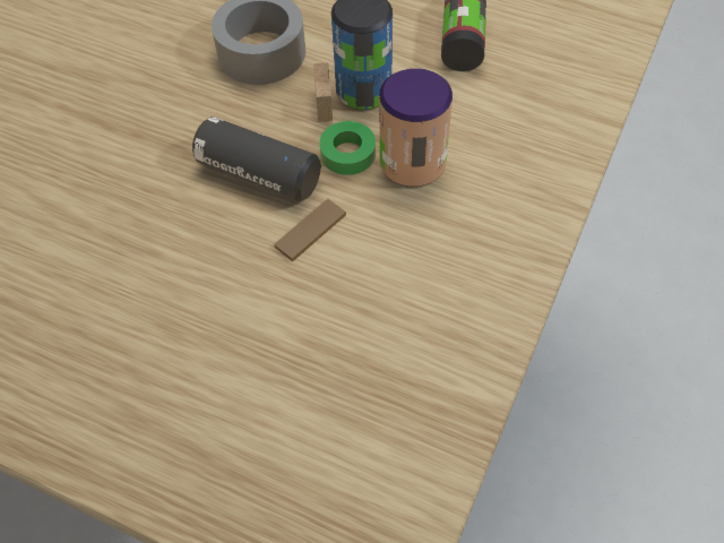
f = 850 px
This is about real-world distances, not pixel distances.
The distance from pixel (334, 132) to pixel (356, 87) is 5.9cm.
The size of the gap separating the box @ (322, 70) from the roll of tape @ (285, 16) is 3.9cm.
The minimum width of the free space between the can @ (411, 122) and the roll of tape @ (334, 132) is 0.5cm.
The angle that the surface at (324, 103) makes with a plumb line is 0 degrees.
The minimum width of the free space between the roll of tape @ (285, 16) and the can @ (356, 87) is 5.6cm.
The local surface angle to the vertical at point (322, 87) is 90 degrees.
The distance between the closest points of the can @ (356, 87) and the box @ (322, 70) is 0.7cm.
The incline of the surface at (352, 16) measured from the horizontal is 0 degrees.
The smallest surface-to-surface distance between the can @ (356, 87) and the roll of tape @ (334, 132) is 3.3cm.
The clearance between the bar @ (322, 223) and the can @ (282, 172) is 1.5cm.
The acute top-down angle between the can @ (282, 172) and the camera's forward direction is 62 degrees.
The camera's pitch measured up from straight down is 33 degrees.
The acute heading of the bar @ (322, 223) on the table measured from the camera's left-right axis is 47 degrees.
